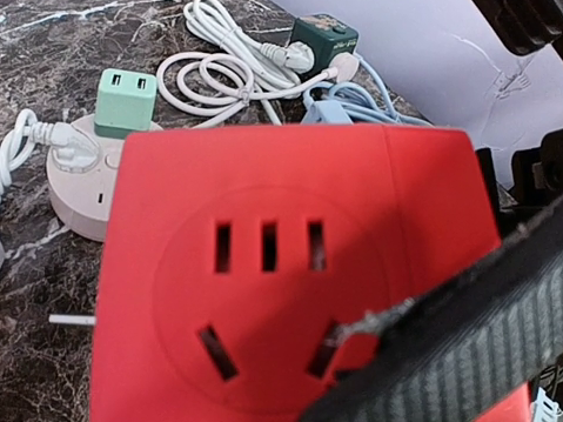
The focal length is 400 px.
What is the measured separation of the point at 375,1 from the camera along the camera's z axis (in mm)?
544

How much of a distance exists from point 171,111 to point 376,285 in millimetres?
338

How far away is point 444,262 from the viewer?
1.98 inches

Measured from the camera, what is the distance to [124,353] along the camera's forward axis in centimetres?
4.7

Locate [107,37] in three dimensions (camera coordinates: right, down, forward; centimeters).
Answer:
(-18.8, -18.5, 37.8)

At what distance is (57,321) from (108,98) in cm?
14.6

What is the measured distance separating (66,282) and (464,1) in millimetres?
573

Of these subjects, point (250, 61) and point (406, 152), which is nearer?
point (406, 152)

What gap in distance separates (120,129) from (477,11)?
0.491 metres

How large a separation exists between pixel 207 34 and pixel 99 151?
0.226 m

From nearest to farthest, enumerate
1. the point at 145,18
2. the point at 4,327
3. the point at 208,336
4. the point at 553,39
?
the point at 208,336, the point at 553,39, the point at 4,327, the point at 145,18

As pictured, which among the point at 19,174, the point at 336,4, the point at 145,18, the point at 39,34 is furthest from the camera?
the point at 336,4

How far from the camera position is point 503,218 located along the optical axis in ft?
0.385

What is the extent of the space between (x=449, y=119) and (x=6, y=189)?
58.9cm

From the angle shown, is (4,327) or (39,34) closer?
(4,327)

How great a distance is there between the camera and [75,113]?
31.0 centimetres

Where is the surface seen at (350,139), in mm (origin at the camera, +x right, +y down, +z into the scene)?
(11, -11, 61)

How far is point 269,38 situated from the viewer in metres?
0.489

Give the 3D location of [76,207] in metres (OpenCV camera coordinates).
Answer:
(-0.131, -0.002, 0.236)

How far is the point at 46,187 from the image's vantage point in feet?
0.866

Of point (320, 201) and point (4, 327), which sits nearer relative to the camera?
point (320, 201)

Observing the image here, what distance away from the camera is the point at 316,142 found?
0.200ft

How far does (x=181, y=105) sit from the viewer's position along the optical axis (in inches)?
13.86
